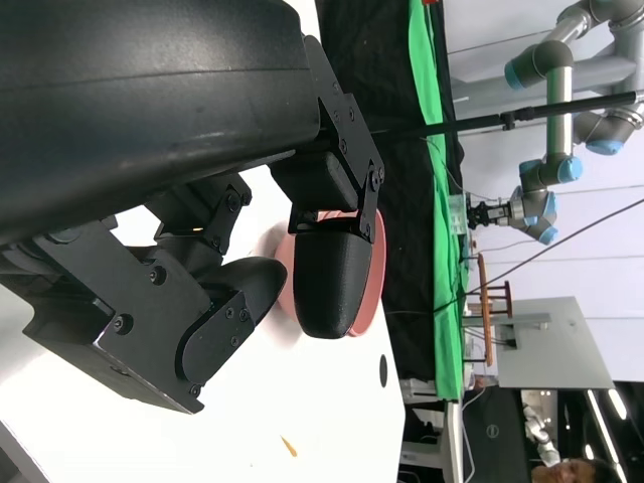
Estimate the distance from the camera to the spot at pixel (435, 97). 0.95 m
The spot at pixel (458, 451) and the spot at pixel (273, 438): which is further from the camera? the spot at pixel (458, 451)
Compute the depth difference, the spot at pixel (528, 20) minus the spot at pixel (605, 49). 0.30 m
